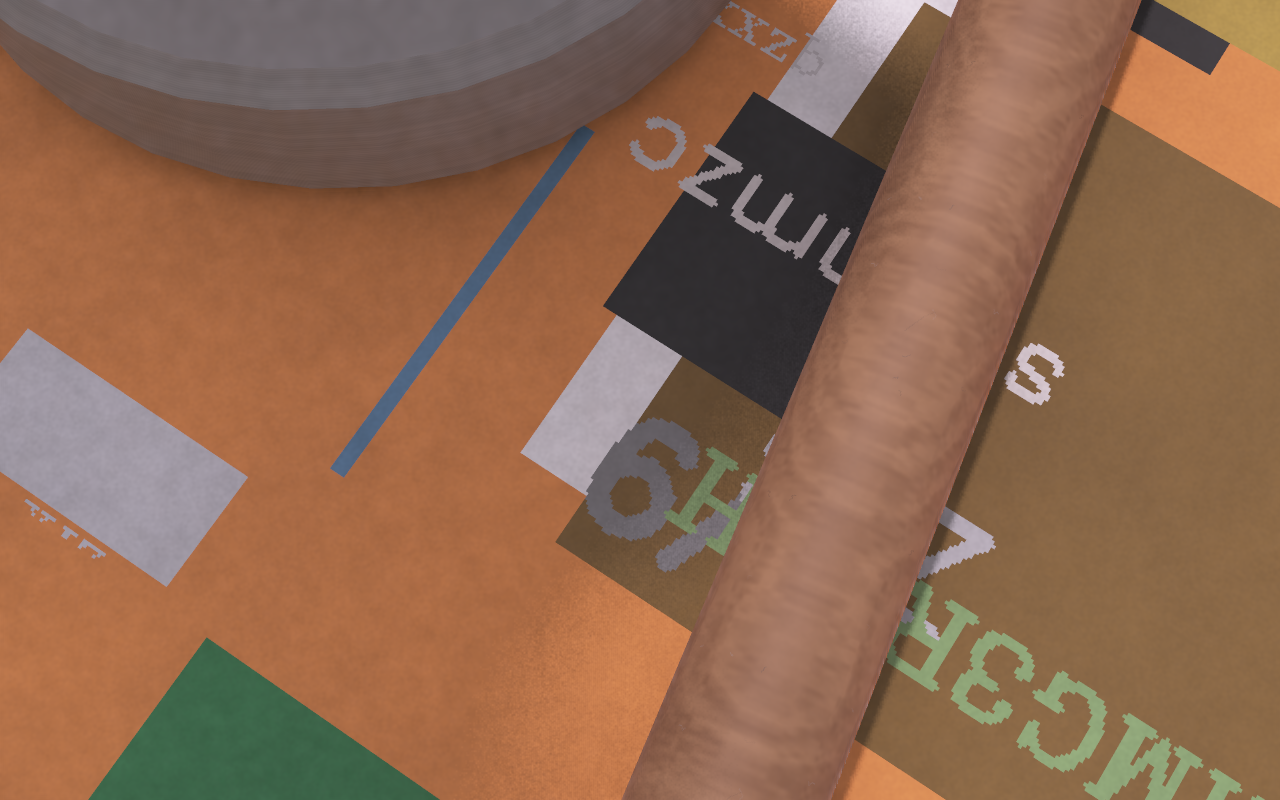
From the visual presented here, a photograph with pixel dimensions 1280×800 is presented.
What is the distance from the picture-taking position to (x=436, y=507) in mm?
236

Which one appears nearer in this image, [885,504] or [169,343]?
[885,504]

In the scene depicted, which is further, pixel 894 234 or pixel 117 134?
pixel 117 134

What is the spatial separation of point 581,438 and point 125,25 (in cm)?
8.4

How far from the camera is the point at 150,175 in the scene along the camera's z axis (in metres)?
0.25

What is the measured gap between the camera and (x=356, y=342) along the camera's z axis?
24.3 centimetres

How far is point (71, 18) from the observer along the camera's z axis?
0.22 m

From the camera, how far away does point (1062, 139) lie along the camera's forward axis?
227 mm

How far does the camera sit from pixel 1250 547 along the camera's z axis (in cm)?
23.5

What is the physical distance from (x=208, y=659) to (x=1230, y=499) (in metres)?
0.15

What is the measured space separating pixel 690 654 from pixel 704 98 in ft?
0.29

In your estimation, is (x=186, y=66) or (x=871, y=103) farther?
(x=871, y=103)

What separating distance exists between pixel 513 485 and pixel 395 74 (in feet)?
0.20

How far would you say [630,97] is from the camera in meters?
0.25

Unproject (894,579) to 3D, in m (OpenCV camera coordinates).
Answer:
(0.033, 0.023, 0.212)

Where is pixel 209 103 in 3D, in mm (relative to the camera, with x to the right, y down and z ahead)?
(-58, -40, 220)

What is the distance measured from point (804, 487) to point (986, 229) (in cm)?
4.3

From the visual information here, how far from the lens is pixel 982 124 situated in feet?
0.74

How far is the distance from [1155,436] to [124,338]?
6.00 inches

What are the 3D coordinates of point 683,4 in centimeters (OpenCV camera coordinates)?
(0.6, -5.7, 23.5)

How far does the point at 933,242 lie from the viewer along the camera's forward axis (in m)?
0.22
